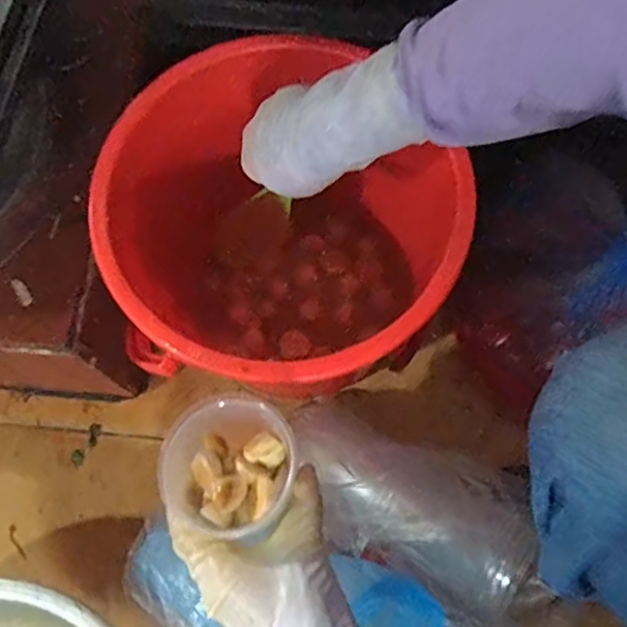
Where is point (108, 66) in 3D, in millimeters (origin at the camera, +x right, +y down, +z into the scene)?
(-170, -205, 514)

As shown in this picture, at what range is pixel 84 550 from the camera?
628 mm

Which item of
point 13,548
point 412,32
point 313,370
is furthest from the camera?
point 13,548

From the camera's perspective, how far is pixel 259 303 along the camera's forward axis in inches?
26.27

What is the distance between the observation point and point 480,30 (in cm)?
30.6

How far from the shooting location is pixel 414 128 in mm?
360

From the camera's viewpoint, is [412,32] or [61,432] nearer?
[412,32]

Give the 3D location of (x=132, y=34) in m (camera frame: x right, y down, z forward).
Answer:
(-0.149, -0.229, 0.507)

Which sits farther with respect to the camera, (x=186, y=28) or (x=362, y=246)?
(x=362, y=246)

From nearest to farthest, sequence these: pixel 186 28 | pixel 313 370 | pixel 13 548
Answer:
pixel 313 370
pixel 186 28
pixel 13 548

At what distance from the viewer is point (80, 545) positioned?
629 millimetres

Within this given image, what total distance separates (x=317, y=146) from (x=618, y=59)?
0.563 feet

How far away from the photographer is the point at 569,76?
1.007ft

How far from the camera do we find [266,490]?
38.5 centimetres

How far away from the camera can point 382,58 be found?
14.23 inches

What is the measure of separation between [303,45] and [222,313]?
0.284 m

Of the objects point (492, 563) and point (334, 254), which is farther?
point (334, 254)

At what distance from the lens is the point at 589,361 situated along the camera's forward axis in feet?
0.913

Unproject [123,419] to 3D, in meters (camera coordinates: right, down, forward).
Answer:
(-0.205, 0.114, 0.667)

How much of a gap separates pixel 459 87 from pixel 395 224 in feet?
1.057

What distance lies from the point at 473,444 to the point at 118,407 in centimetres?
37.7

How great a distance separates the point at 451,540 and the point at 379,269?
0.281 m

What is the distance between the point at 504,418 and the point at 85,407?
446mm
